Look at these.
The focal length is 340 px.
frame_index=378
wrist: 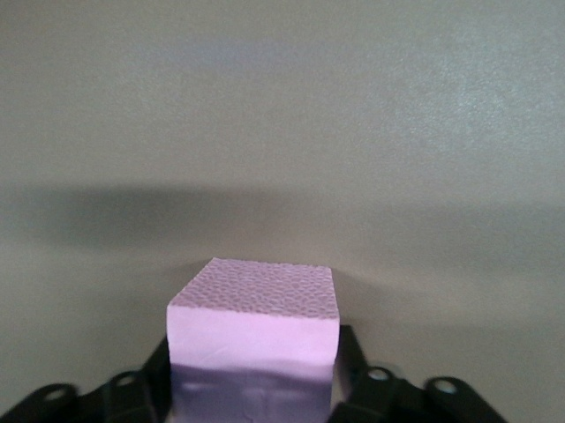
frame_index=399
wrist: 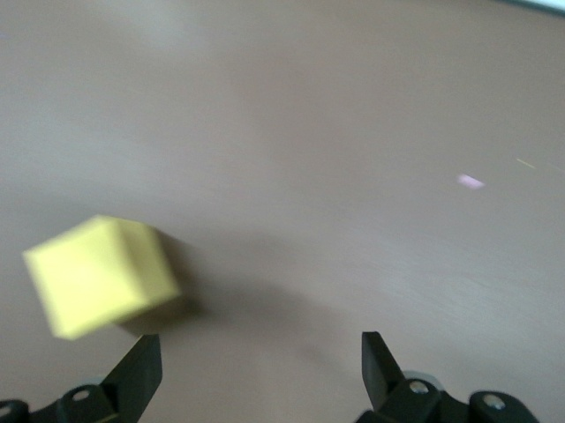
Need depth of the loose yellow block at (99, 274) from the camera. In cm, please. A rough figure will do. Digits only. 22
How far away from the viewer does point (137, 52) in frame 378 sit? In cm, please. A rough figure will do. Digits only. 16
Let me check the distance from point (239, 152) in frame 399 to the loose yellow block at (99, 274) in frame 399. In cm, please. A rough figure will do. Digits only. 14
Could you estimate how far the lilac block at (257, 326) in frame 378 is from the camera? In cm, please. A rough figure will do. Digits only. 11
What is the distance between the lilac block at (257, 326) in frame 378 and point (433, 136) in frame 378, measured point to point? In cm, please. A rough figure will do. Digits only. 11
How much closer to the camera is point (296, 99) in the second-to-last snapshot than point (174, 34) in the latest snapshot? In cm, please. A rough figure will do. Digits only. 15
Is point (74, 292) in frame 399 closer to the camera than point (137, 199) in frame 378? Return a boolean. False
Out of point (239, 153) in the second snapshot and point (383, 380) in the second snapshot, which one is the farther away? point (239, 153) in the second snapshot
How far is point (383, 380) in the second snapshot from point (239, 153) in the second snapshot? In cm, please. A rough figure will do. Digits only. 22
